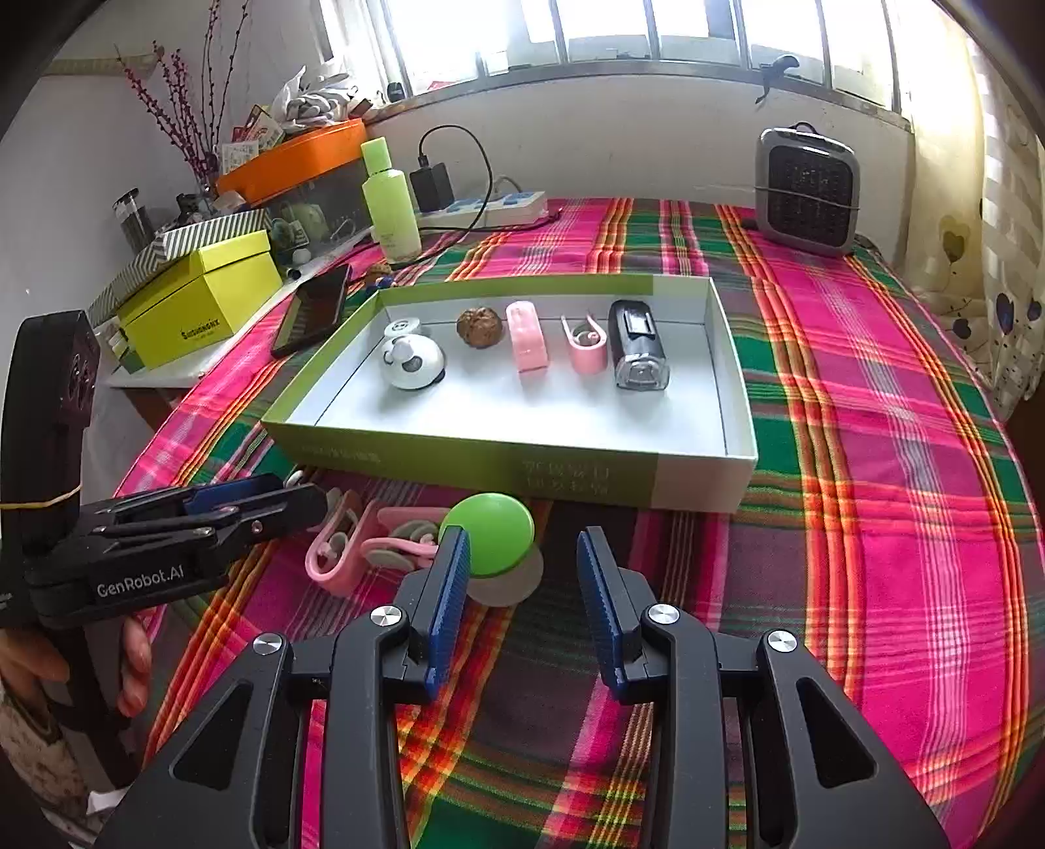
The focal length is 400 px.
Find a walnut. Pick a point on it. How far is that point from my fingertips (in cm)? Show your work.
Where the fingertips would meet: pixel (522, 549), depth ≈ 12.9 cm
Walnut: pixel (481, 328), depth ≈ 24.2 cm
Forward = object depth − fingertip depth = 24.2 − 12.9 = 11.3 cm
Right of the fingertips ≈ -2.5 cm
Down from the fingertips ≈ -10.4 cm
Straight-line distance = √(forward² + right² + down²) = √(11.3² + (-2.5)² + (-10.4)²) = 15.6 cm
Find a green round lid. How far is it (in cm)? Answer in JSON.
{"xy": [498, 523], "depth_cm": 13.5}
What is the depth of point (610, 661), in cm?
7.3
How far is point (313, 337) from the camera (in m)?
0.32
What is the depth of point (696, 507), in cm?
14.9
